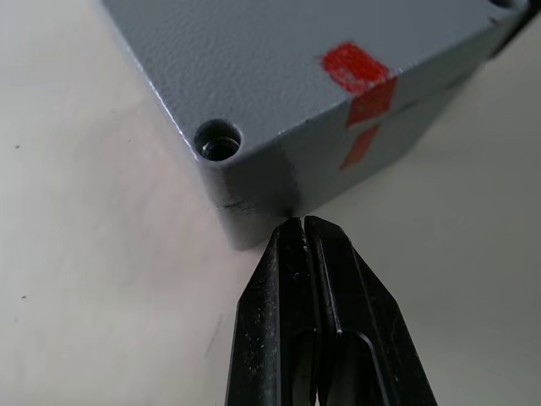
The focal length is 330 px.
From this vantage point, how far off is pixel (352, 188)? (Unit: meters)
0.108 m
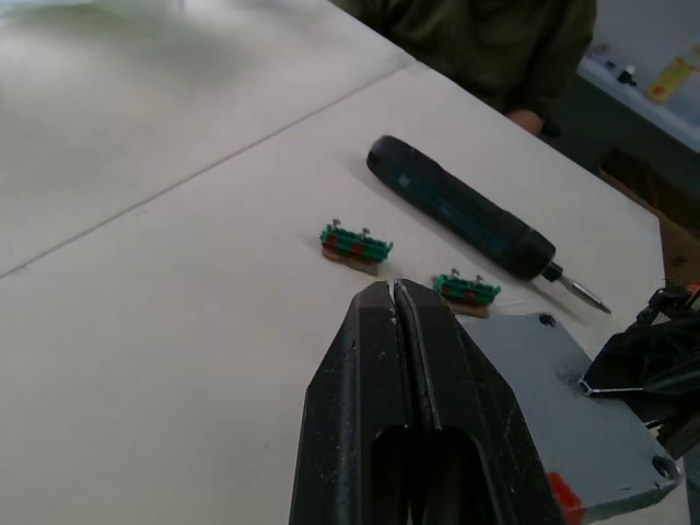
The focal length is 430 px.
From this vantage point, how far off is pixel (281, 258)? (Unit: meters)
0.281 m
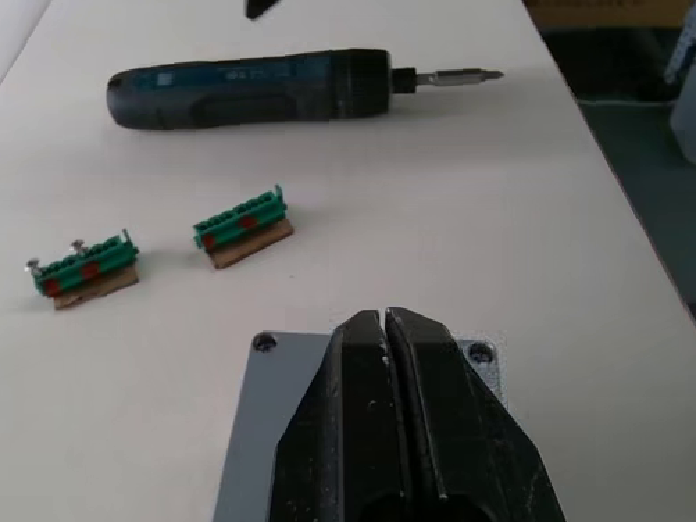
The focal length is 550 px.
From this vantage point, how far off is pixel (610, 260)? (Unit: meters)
0.260 m
